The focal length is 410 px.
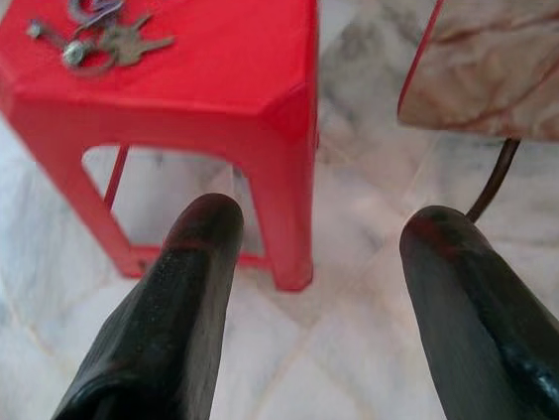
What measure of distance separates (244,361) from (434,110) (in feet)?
1.59

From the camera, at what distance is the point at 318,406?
0.63m

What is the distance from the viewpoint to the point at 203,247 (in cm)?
7.5

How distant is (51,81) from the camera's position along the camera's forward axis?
0.32 m

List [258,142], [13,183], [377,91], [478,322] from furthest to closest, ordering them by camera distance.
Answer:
[377,91] > [13,183] > [258,142] > [478,322]

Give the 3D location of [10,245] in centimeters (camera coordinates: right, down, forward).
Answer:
(-48.5, 6.4, 72.6)

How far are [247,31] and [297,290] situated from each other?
1.544 ft

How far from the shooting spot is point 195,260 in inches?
2.76

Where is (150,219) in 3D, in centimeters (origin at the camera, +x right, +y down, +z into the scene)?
(-24.1, 1.9, 74.8)

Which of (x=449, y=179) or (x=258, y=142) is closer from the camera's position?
(x=258, y=142)

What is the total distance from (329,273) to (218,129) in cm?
44.8

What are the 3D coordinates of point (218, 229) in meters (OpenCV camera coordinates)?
(-0.013, 0.004, 0.088)

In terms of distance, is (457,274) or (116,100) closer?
(457,274)

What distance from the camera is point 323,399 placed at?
637 millimetres

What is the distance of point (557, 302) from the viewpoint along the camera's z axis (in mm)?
726

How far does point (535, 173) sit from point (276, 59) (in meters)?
0.74

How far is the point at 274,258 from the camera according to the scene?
583mm

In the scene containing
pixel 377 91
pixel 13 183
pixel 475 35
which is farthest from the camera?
pixel 377 91

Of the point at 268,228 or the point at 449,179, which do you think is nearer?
the point at 268,228

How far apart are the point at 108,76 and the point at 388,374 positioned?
59.6cm

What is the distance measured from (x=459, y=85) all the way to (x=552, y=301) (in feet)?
1.63

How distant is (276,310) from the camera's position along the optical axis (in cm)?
69.0

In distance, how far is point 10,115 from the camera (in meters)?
0.34
